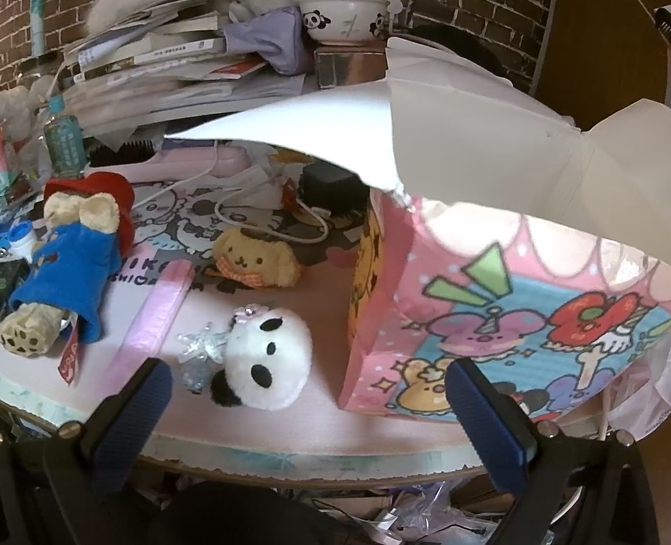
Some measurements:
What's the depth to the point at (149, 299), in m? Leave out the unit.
0.188
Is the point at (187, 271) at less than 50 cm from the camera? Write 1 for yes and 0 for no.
1
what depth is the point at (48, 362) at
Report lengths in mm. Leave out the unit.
146
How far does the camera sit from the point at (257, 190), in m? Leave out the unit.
0.303
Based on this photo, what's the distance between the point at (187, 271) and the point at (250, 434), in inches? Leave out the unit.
4.6
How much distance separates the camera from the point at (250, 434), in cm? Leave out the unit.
15.2
